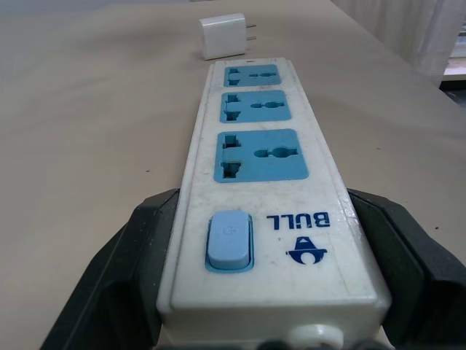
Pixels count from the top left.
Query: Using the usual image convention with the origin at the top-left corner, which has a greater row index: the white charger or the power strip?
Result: the power strip
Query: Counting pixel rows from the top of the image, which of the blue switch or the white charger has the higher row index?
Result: the blue switch
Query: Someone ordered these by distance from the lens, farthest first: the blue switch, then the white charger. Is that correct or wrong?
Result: wrong
